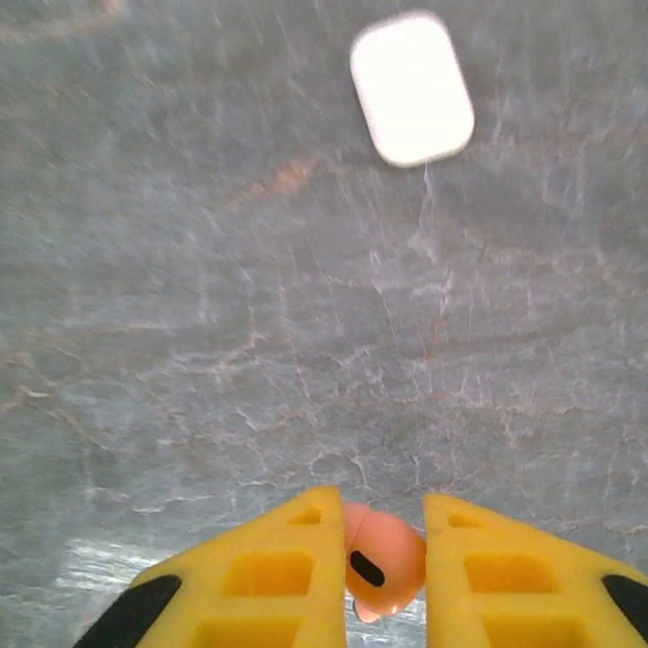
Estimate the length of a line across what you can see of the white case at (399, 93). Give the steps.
Physical size ≈ 4.4 cm
Edge pixels: (362, 106), (462, 73)
Size in pixels = √((462 - 362)² + (106 - 73)²) = 105 px
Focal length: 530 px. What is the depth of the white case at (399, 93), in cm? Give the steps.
Distance from the camera = focal length × physical size / size in pixels = 530 × 4.4 / 105 = 22.2 cm
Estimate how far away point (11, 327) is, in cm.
23.2
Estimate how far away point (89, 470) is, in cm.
23.2
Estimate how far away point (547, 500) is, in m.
0.237
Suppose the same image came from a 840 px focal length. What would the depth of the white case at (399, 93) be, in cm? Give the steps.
Distance from the camera = focal length × physical size / size in pixels = 840 × 4.4 / 105 = 35.2 cm
